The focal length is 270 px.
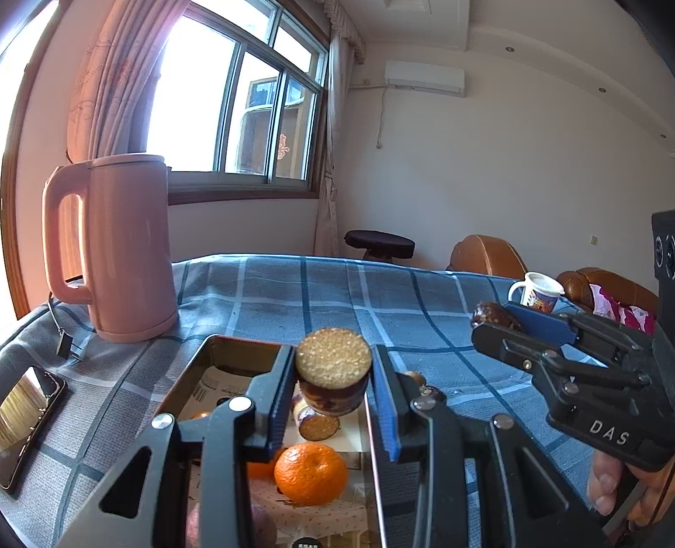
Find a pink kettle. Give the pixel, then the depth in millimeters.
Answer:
[121, 247], 234 millimeters

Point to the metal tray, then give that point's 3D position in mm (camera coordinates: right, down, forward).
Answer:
[234,343], at (-99, 67, 237)

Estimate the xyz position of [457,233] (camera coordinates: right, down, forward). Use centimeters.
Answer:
(114.2, -39.5, 235.6)

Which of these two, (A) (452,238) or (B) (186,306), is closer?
(B) (186,306)

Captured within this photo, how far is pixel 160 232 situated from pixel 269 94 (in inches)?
69.35

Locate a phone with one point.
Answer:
(22,423)

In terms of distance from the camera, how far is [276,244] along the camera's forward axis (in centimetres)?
194.0

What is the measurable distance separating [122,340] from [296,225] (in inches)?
77.96

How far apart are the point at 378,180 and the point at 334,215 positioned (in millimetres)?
565

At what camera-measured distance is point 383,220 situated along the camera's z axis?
2565 mm

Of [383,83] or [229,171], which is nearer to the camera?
[229,171]

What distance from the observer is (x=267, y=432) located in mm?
67

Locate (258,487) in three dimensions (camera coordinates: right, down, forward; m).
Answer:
(-0.054, 0.147, 0.135)

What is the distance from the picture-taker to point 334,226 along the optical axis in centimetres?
249.5

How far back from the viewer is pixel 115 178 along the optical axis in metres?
0.203

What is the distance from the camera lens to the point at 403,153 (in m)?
2.339

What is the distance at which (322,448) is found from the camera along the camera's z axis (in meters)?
0.146

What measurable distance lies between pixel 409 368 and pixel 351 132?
2.637 m

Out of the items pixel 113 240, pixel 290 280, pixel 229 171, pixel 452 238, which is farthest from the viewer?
pixel 452 238

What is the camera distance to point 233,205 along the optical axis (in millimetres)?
1395
